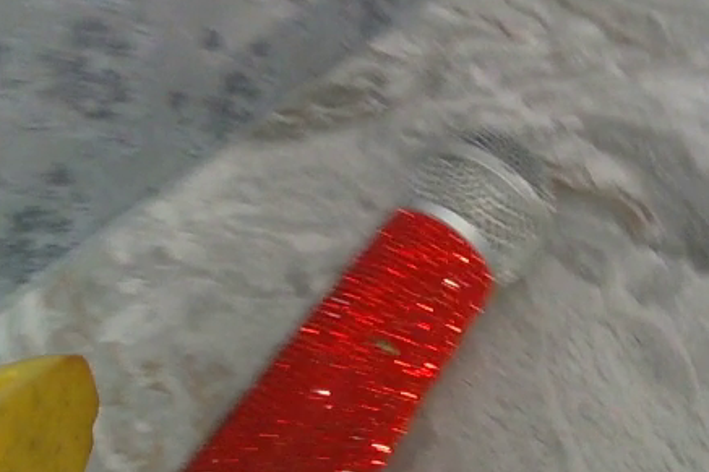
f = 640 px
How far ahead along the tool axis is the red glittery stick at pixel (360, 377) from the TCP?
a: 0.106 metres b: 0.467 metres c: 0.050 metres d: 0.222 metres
c
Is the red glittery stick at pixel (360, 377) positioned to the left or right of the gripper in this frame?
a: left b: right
a
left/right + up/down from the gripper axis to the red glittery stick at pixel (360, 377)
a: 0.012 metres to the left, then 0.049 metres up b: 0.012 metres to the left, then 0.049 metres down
b
